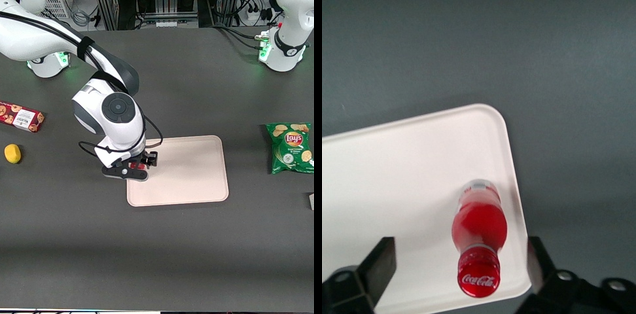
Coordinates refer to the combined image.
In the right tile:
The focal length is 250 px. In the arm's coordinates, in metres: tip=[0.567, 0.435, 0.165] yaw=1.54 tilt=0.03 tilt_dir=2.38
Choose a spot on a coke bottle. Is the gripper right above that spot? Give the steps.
Coke bottle: at (480, 229)
Going straight down, the gripper lands at: (461, 214)
Error right in the picture ≈ 0.014 m
Error up in the picture ≈ -0.006 m
Picture right, in the arm's axes = (cos(yaw), sin(yaw)) = (cos(1.54), sin(1.54)) = (0.031, 1.000)
Picture up, in the arm's axes = (-sin(yaw), cos(yaw)) = (-1.000, 0.031)
Move = error right · picture right + error up · picture up = 0.014 · (0.031, 1.000) + (-0.006) · (-1.000, 0.031) = (0.006, 0.014) m
Target = tip + move = (0.567, 0.435) + (0.006, 0.014) = (0.573, 0.449) m
Distance to move = √(0.006² + 0.014²) = 0.015 m
Lined up (within 0.02 m)? 0.015 < 0.02, so yes
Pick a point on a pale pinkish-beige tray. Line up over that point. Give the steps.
Pale pinkish-beige tray: at (360, 183)
Going straight down, the gripper lands at: (461, 214)
Error right in the picture ≈ -0.128 m
Error up in the picture ≈ 0.007 m
Picture right, in the arm's axes = (cos(yaw), sin(yaw)) = (cos(1.54), sin(1.54)) = (0.031, 1.000)
Picture up, in the arm's axes = (-sin(yaw), cos(yaw)) = (-1.000, 0.031)
Move = error right · picture right + error up · picture up = -0.128 · (0.031, 1.000) + 0.007 · (-1.000, 0.031) = (-0.011, -0.128) m
Target = tip + move = (0.567, 0.435) + (-0.011, -0.128) = (0.556, 0.307) m
Distance to move = √((-0.011)² + (-0.128)²) = 0.128 m
Lined up to begin with (within 0.02 m)? 0.128 ≥ 0.02, so no
